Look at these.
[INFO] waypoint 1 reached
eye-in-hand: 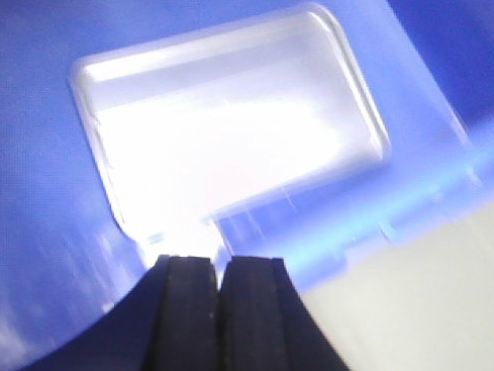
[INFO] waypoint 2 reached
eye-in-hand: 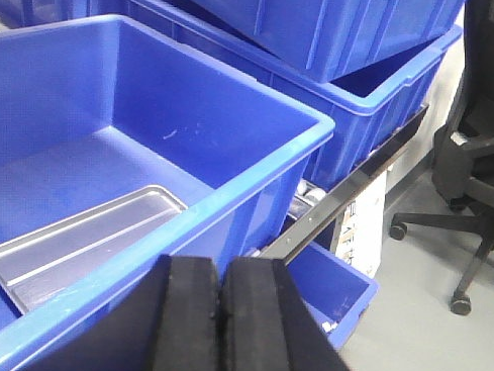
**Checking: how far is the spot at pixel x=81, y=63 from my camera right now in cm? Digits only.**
63.4

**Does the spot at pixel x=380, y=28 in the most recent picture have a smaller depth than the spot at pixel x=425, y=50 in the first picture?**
Nope

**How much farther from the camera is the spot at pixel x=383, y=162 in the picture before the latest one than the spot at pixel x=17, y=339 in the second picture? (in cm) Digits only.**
21.0

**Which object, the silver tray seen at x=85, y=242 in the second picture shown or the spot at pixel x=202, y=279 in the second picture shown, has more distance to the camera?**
silver tray seen at x=85, y=242 in the second picture shown

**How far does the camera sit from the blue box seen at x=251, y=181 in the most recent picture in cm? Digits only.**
41.5

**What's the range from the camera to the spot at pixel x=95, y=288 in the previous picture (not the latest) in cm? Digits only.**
37.3

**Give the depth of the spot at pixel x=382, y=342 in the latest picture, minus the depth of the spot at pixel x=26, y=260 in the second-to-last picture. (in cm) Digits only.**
108.2

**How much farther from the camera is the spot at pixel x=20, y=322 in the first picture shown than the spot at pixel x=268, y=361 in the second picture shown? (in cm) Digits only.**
27.3

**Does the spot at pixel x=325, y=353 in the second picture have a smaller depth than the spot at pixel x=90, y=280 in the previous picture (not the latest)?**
Yep

